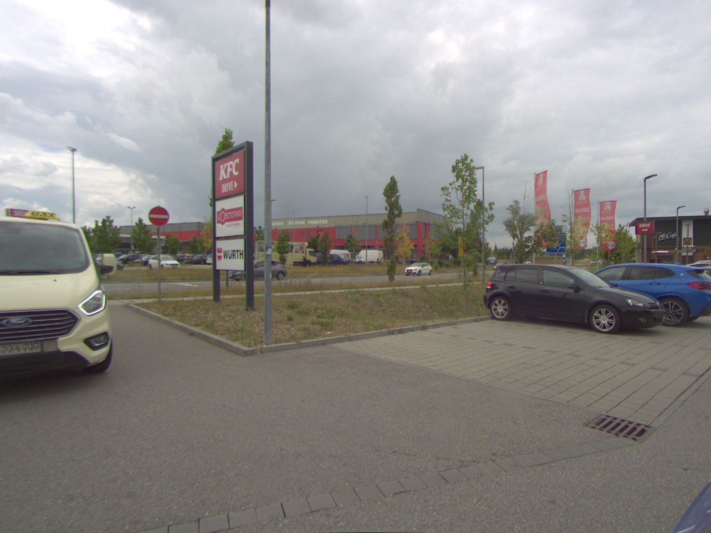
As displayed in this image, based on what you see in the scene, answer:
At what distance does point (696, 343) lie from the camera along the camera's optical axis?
8040 mm

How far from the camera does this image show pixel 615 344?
7920 mm

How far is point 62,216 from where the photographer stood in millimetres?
6483

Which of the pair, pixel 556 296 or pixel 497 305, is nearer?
pixel 556 296

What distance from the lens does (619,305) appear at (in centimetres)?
931

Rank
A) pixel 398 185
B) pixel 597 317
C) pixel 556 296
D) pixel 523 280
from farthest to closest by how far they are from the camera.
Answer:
pixel 398 185
pixel 523 280
pixel 556 296
pixel 597 317

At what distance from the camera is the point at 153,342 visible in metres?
7.76

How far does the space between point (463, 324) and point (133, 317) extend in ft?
25.9

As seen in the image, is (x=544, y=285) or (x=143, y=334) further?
(x=544, y=285)

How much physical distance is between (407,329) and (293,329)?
2410mm

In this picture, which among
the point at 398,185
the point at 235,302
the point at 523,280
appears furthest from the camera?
the point at 398,185

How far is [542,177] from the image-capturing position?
2356 cm

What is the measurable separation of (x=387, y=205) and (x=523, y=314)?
16.5 meters

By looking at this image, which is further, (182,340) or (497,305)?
(497,305)

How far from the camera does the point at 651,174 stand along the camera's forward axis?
21.7 meters

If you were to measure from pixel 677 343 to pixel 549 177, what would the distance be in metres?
16.5

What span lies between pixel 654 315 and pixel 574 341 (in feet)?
7.55

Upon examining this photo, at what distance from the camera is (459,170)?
1776 cm

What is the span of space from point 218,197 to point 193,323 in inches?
193

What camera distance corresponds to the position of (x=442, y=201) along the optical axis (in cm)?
1779

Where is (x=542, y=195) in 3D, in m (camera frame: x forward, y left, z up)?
(23.47, -10.12, 3.68)

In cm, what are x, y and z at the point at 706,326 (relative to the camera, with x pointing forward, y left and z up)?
(1018, -832, -137)

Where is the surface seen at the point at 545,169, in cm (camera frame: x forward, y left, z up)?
(2327, -1021, 502)
